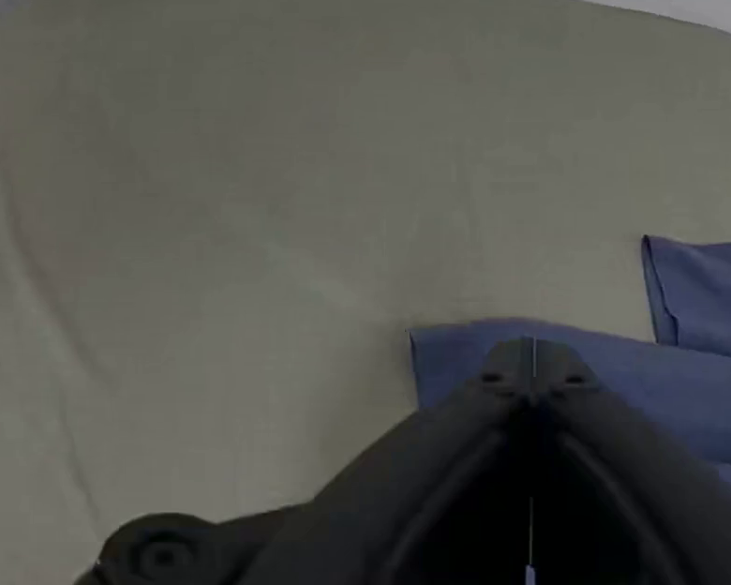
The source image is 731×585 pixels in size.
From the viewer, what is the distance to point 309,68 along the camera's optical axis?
56.0 cm

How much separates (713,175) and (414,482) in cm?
51.5

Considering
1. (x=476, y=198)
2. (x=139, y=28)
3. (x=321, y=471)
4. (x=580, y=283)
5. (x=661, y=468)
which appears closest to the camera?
(x=661, y=468)

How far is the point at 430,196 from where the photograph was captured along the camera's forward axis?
43.2 centimetres

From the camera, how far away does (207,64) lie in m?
0.560

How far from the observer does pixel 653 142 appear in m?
0.477

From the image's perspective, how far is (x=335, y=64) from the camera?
568mm

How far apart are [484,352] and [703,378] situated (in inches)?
5.78

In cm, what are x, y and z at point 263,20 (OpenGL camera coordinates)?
(-15.1, 33.9, -63.8)

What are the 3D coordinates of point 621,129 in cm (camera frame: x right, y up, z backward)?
(26.7, 16.5, -49.3)

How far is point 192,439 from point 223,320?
0.278 feet

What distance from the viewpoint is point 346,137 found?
48.2 centimetres

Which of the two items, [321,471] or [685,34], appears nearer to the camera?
[321,471]

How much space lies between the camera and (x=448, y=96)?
1.734 ft

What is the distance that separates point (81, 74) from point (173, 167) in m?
0.229

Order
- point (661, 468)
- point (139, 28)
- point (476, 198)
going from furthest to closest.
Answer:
point (139, 28) → point (476, 198) → point (661, 468)

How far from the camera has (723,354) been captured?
317 millimetres

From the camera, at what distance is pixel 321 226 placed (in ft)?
1.355

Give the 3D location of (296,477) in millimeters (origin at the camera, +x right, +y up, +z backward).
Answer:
(-43, -106, -303)

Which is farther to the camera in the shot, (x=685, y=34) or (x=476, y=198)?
(x=685, y=34)

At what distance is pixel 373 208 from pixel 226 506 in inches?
9.72

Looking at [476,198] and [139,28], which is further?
[139,28]

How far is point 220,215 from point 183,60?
26.3 centimetres
